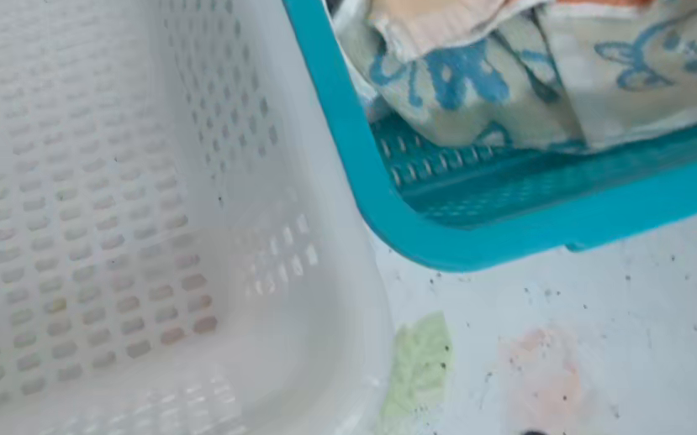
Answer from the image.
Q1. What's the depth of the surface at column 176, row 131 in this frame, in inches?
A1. 11.1 in, roughly.

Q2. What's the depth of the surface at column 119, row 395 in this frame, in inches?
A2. 9.8 in, roughly.

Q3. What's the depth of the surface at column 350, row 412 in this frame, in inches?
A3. 6.7 in, roughly.

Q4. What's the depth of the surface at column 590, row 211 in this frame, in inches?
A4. 8.1 in, roughly.

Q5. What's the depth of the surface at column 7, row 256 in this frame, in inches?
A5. 9.8 in, roughly.

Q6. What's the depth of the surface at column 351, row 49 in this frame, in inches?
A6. 9.9 in, roughly.

